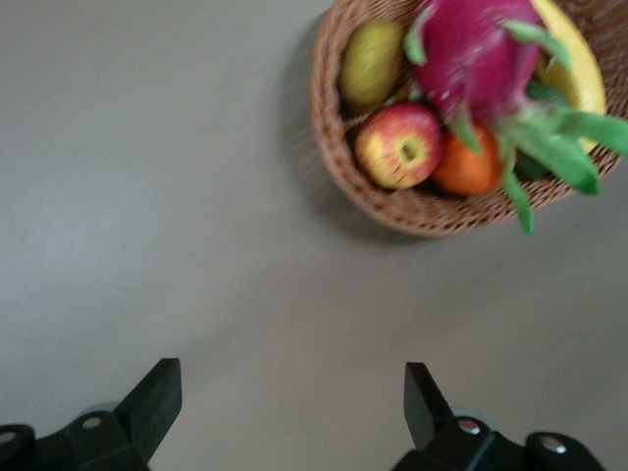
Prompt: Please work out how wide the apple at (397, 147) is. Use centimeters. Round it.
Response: 7 centimeters

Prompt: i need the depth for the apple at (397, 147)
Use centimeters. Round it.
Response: Maybe 31 centimeters.

